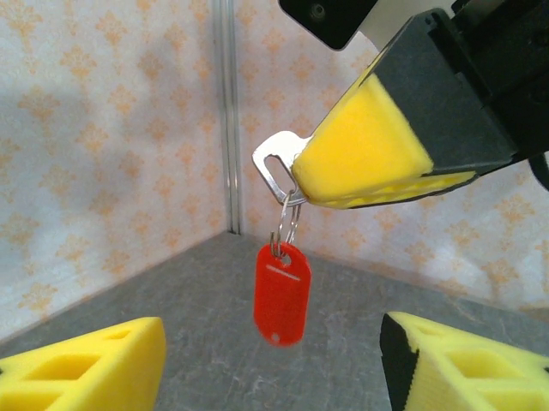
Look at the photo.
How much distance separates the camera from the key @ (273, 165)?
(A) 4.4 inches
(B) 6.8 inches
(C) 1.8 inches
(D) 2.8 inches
A
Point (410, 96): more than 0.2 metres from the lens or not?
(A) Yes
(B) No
B
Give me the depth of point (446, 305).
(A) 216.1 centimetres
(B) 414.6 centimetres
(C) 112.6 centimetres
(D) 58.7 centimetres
D
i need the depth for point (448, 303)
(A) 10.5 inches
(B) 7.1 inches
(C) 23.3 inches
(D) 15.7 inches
C
